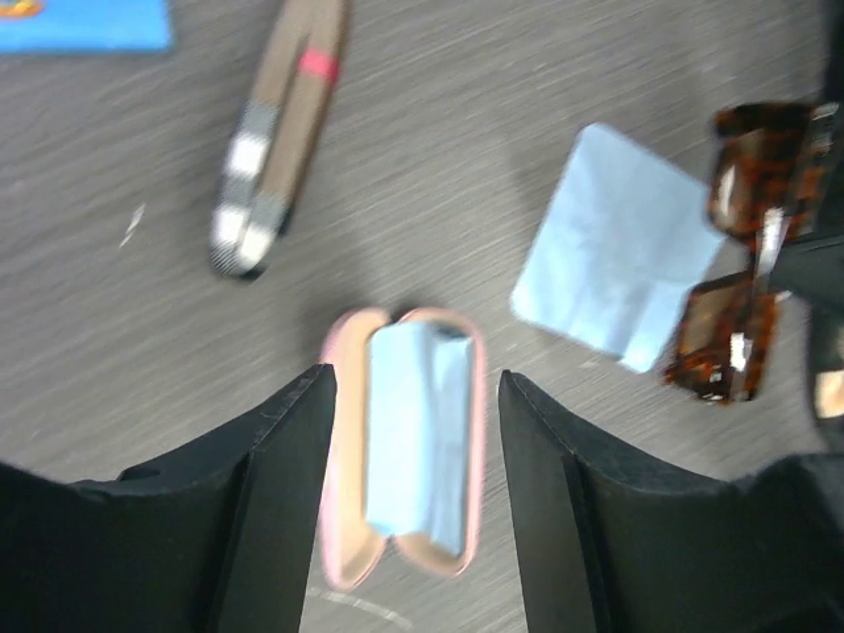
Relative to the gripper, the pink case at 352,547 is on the left.
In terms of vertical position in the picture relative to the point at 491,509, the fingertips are further up.
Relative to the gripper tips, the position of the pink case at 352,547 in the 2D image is lower.
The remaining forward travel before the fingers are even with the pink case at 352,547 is 0.6 centimeters.
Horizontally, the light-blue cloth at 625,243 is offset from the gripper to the right.
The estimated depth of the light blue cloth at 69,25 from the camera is 25.1 centimeters.
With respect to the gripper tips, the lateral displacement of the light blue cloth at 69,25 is 17.2 centimeters left.
